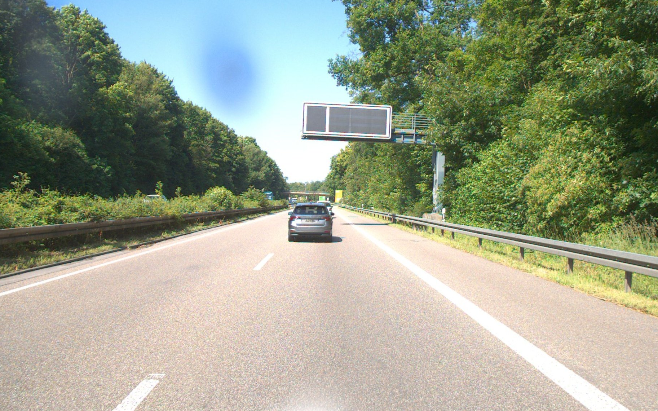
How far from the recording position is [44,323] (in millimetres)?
7175

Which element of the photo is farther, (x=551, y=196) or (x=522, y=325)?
(x=551, y=196)

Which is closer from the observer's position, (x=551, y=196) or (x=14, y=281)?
(x=14, y=281)

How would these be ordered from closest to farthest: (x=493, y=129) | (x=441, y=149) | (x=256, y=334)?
(x=256, y=334)
(x=493, y=129)
(x=441, y=149)

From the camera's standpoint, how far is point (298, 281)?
11101 mm

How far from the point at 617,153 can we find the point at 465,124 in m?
15.2

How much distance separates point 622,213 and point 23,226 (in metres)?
15.1

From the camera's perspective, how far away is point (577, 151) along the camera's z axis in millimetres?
15352

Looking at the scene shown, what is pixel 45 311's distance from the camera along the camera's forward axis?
25.9ft

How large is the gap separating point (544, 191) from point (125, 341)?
13183 mm

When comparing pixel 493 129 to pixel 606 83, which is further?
pixel 493 129

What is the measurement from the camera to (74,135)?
181ft

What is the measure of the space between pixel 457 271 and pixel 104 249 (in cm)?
993

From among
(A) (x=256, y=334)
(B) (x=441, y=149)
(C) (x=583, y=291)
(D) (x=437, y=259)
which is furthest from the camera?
(B) (x=441, y=149)

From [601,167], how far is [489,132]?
13.3m

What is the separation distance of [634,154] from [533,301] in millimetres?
7872

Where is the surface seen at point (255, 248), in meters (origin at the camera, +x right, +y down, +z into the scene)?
(-2.35, 1.32, 18.57)

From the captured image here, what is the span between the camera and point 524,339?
21.4ft

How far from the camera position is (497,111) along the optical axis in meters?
28.5

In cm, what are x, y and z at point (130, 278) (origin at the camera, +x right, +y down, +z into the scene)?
(-380, 133, 1123)

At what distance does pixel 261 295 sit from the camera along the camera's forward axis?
367 inches

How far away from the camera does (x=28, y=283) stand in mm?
10396

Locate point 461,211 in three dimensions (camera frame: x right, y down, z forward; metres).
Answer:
(6.76, 0.29, 29.64)
